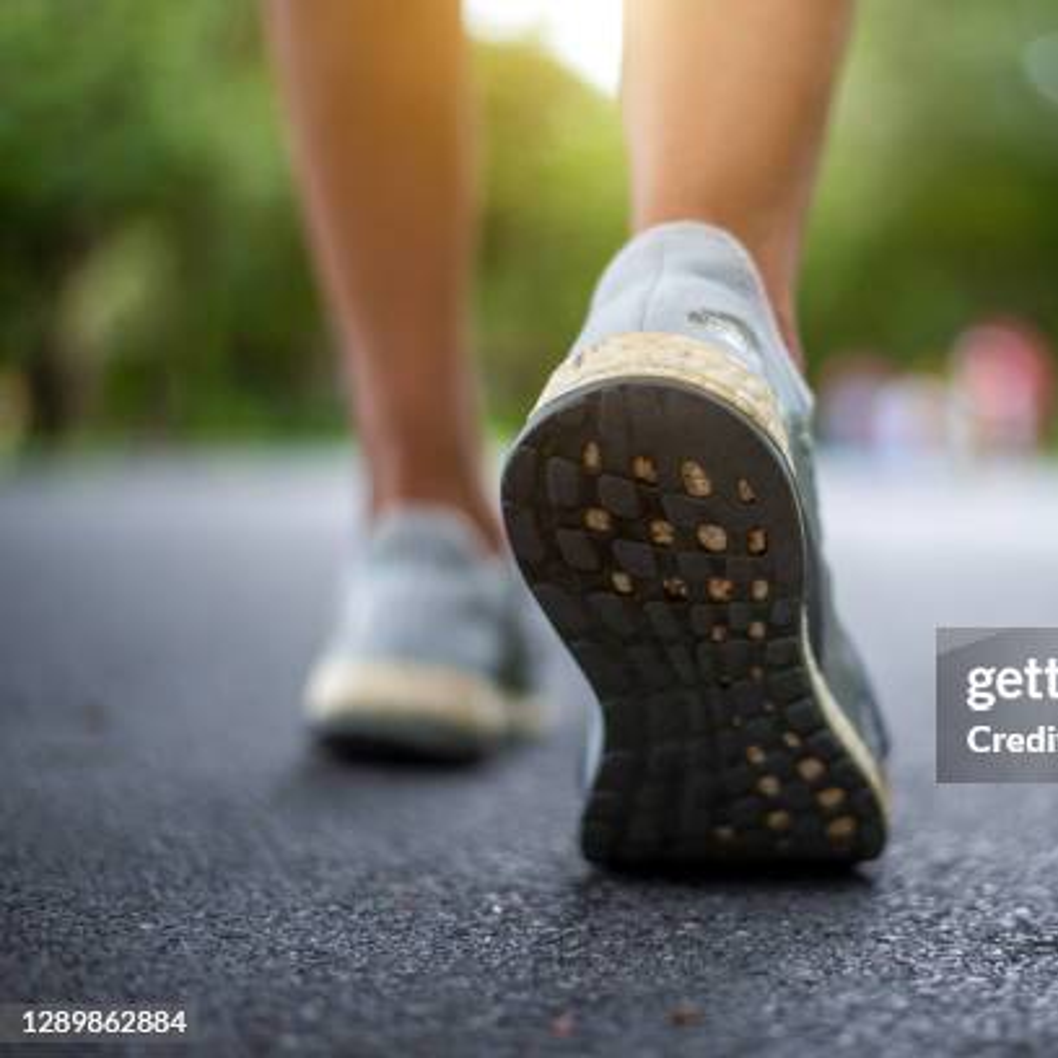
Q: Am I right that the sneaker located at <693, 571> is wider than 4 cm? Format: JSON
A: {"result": true}
